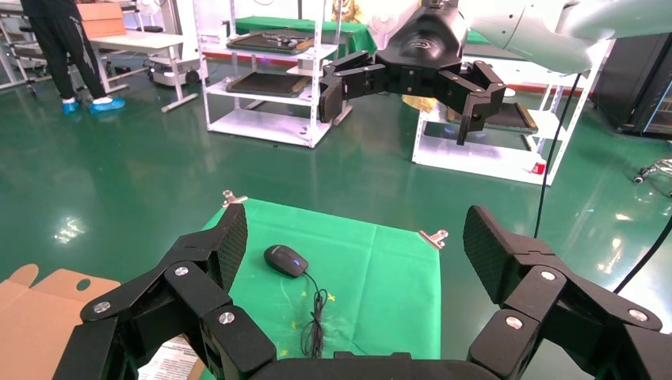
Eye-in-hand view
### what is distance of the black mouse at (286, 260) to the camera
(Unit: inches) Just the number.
29.4

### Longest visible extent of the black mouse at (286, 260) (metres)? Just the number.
0.100

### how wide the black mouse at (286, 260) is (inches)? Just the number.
2.3

